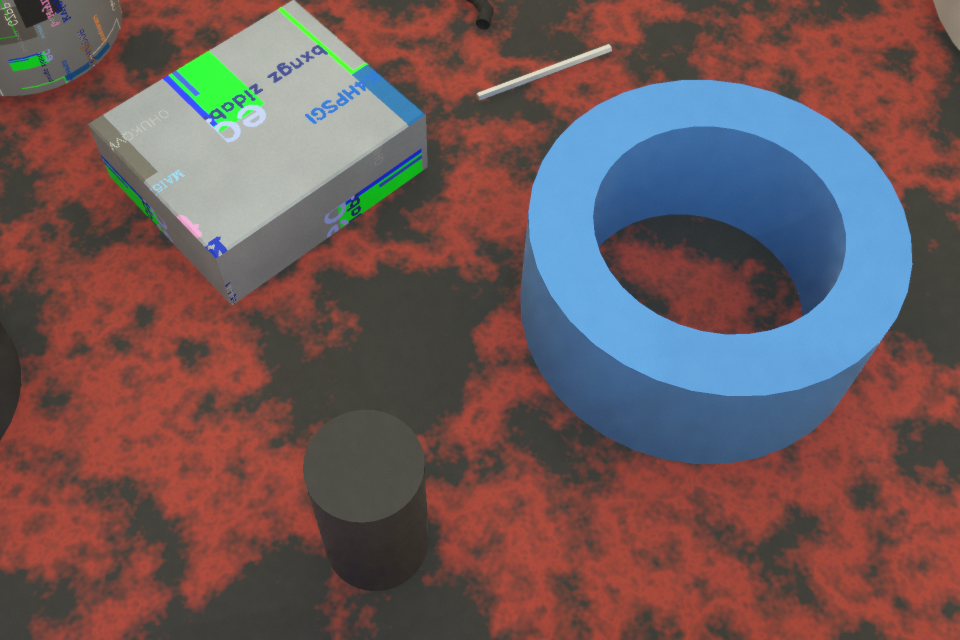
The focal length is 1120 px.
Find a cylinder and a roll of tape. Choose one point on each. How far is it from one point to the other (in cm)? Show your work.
Cylinder: pixel (369, 498), depth ≈ 28.1 cm
Roll of tape: pixel (744, 186), depth ≈ 37.7 cm
Gap in the image plane ≈ 14.7 cm
Depth gap = 37.7 - 28.1 = 9.6 cm
Distance = sqrt(gap in the image plane^2 + depth gap^2) = sqrt(14.7^2 + 9.6^2) = 17.6 cm
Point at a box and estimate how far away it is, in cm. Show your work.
Location: (262, 148)
Edge pixels: (151, 220), (369, 66)
Apparent size = sqrt((369 - 151)^2 + (220 - 66)^2) = 267 px
True size ≈ 9.1 cm
Depth = focal length * true size / apparent size = 1120 * 9.1 / 267 = 38.2 cm
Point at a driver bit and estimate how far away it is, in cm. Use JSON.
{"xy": [543, 72], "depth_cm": 42.7}
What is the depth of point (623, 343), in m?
0.32
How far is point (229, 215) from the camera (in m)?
0.36
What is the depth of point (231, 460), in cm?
34.8
